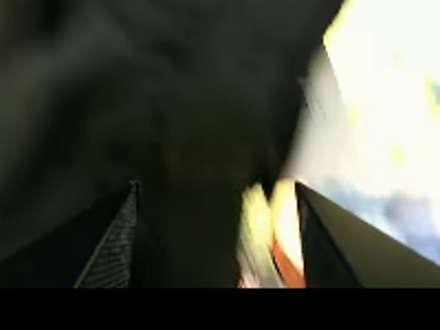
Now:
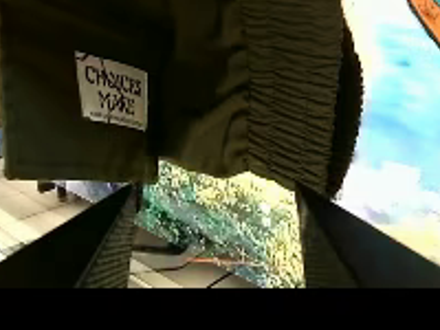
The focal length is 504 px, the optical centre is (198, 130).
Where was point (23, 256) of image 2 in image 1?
on the gripper
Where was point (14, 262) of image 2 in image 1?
on the gripper
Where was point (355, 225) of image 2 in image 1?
on the gripper
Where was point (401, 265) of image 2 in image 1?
on the gripper
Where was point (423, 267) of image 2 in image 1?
on the gripper
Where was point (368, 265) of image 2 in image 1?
on the gripper
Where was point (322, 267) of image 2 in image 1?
on the gripper
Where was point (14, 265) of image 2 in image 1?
on the gripper
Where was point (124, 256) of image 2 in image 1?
on the gripper
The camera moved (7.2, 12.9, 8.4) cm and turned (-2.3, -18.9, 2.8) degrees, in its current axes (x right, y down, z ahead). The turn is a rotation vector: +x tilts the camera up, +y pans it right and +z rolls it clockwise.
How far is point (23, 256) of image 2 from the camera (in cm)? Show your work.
Match in image 1: it moves with the camera, so can't triangulate
Estimated depth ≈ 11.3 cm
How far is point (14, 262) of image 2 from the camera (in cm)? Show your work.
Match in image 1: it moves with the camera, so can't triangulate
Estimated depth ≈ 11.0 cm
